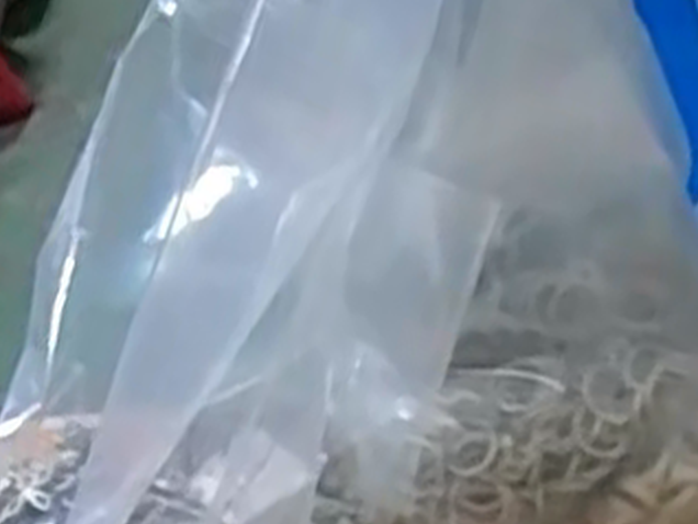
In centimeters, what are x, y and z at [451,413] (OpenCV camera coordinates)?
(3.6, 5.4, 52.5)

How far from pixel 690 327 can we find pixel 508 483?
8.7 cm

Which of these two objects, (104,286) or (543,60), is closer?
(104,286)

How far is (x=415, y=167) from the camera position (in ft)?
1.729

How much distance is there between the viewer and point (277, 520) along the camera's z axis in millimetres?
548

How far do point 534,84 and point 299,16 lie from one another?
4.69 inches

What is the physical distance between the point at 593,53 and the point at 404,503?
0.201 meters

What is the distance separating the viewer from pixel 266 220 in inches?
20.50

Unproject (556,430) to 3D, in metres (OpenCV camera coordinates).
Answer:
(0.072, 0.059, 0.515)

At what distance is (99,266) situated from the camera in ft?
1.721

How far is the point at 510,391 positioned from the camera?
1.705 feet

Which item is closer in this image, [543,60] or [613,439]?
[613,439]

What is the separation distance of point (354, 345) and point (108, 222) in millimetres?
99

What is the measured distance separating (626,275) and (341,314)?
10.4 cm

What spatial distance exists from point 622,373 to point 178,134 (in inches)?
7.10

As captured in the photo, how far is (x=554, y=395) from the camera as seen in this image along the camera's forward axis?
51.6 cm

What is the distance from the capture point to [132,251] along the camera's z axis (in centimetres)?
51.1

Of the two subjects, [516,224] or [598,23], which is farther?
[598,23]

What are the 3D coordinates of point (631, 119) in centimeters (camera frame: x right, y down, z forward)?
(11.3, -5.7, 59.9)

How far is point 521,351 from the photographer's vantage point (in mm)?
534

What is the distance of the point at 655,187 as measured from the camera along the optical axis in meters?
0.570
